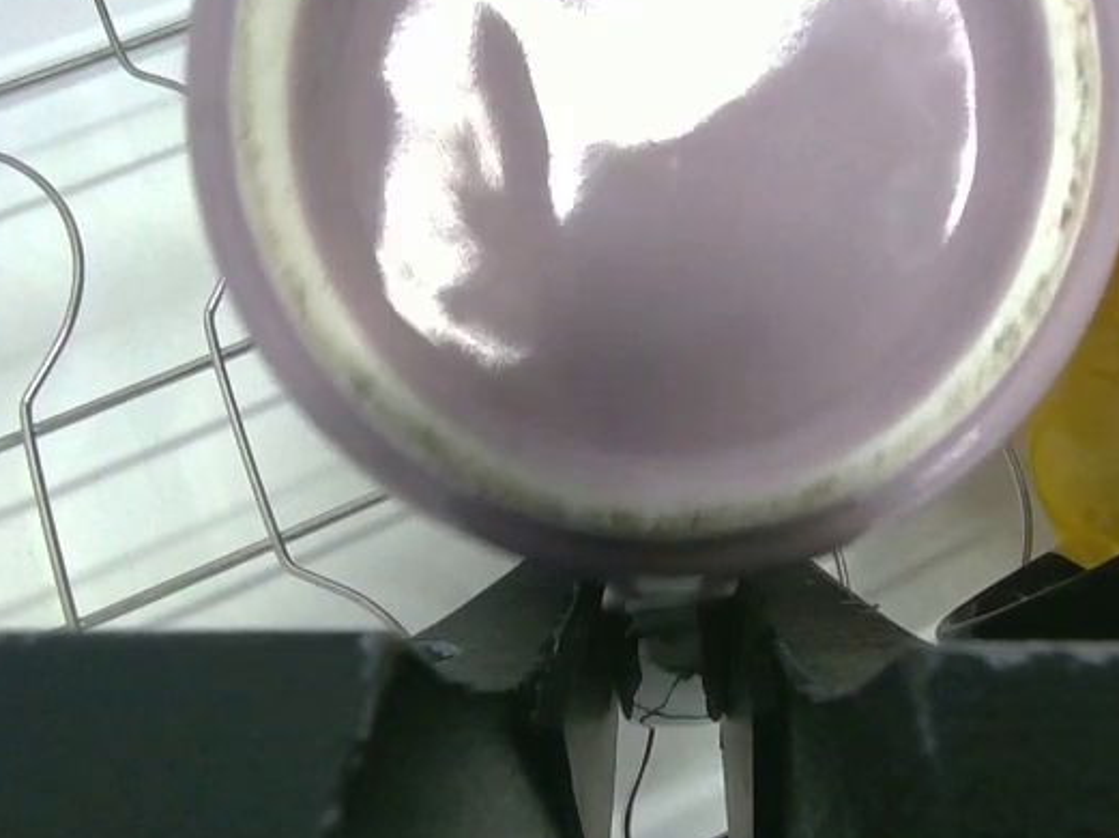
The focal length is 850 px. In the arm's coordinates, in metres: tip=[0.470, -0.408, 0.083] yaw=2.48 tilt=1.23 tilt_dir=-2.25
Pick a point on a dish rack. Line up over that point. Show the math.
Dish rack: pixel (164, 493)
Spot straight below the gripper: (678, 490)
Offset right in the image ~ -0.125 m
Offset up in the image ~ 0.011 m
Image right, in the arm's axes = (cos(yaw), sin(yaw)) = (cos(2.48), sin(2.48)) = (-0.789, 0.614)
Image up, in the arm's axes = (-sin(yaw), cos(yaw)) = (-0.614, -0.789)
Move = offset right * image right + offset up * image up = -0.125 * (-0.789, 0.614) + 0.011 * (-0.614, -0.789) = (0.092, -0.085) m
Goal = tip + move = (0.470, -0.408) + (0.092, -0.085) = (0.562, -0.493) m
Length of the move = sqrt(0.092**2 + (-0.085)**2) = 0.125 m
Lined up already (within 0.02 m)? 0.125 >= 0.02, so no
